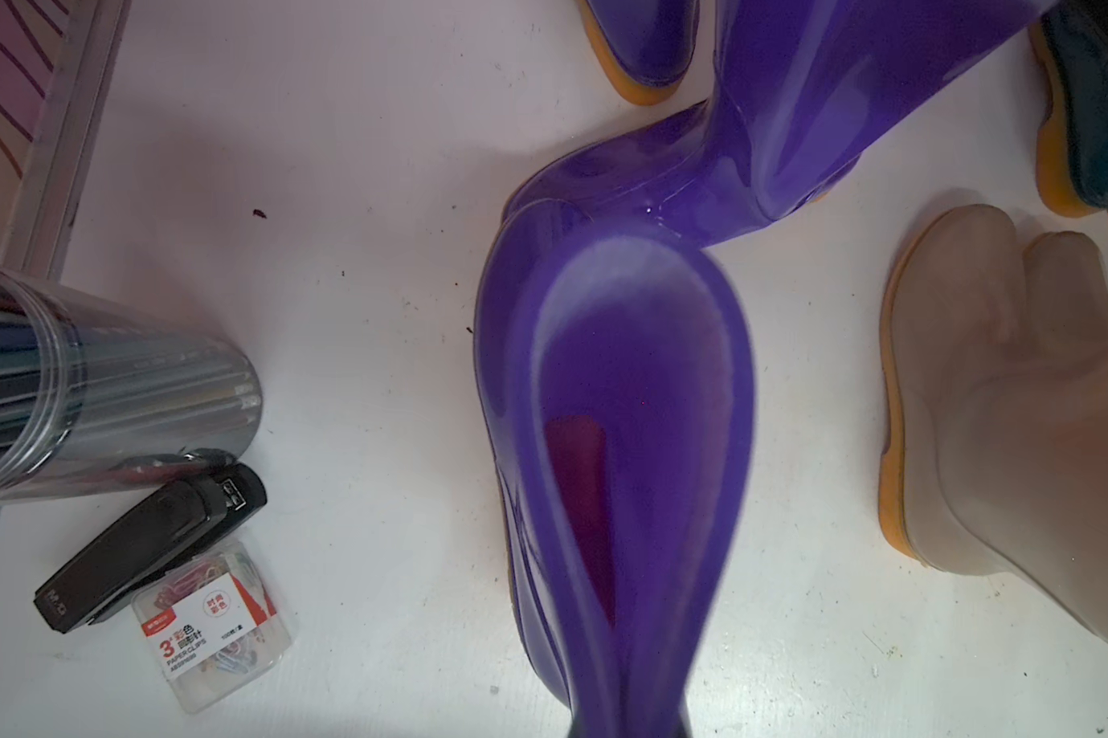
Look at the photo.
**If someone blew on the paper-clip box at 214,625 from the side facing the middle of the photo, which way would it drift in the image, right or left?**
Left.

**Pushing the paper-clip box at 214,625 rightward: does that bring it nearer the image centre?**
Yes.

